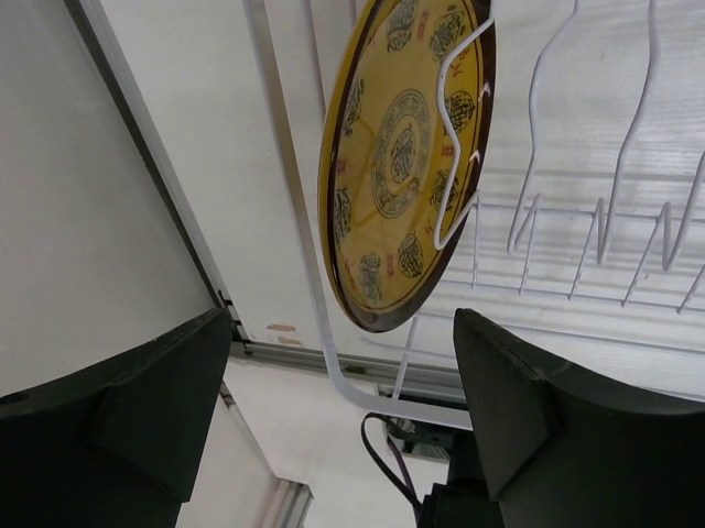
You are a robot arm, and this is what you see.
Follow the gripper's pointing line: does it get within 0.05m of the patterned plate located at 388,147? Yes
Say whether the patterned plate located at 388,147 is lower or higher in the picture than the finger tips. Higher
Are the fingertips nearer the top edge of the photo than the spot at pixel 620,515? Yes
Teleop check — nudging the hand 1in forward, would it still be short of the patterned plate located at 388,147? Yes
